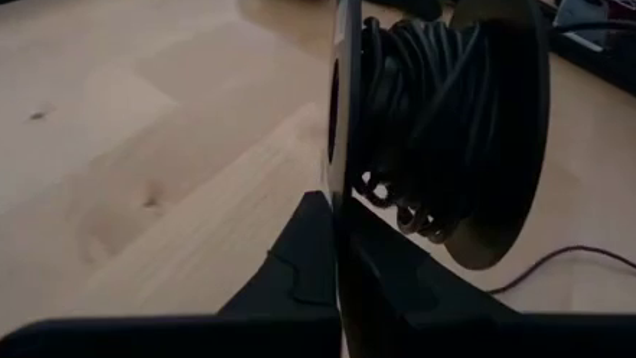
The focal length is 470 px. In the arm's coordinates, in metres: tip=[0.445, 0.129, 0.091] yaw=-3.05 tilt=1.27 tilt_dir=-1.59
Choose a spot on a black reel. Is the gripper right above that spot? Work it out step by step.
Black reel: at (467, 211)
Where the gripper would land: (338, 216)
Gap right in the picture ≈ 0.025 m
Gap up in the picture ≈ -0.004 m
Picture right, in the arm's axes = (cos(yaw), sin(yaw)) = (cos(-3.05), sin(-3.05)) = (-0.996, -0.091)
Picture up, in the arm's axes = (-sin(yaw), cos(yaw)) = (0.091, -0.996)
Move = gap right × picture right + gap up × picture up = 0.025 × (-0.996, -0.091) + (-0.004) × (0.091, -0.996) = (-0.025, 0.002) m
Goal = tip + move = (0.445, 0.129) + (-0.025, 0.002) = (0.420, 0.131) m
Distance to move = √((-0.025)² + 0.002²) = 0.025 m
Lined up (within 0.02 m)? 0.025 ≥ 0.02, so no
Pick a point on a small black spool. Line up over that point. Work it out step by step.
Small black spool: at (496, 6)
Where the gripper would land: (338, 216)
Gap right in the picture ≈ 0.023 m
Gap up in the picture ≈ 0.029 m
Picture right, in the arm's axes = (cos(yaw), sin(yaw)) = (cos(-3.05), sin(-3.05)) = (-0.996, -0.091)
Picture up, in the arm's axes = (-sin(yaw), cos(yaw)) = (0.091, -0.996)
Move = gap right × picture right + gap up × picture up = 0.023 × (-0.996, -0.091) + 0.029 × (0.091, -0.996) = (-0.020, -0.031) m
Goal = tip + move = (0.445, 0.129) + (-0.020, -0.031) = (0.425, 0.098) m
Distance to move = √((-0.020)² + (-0.031)²) = 0.037 m
Already lined up (within 0.02 m)? 0.037 ≥ 0.02, so no
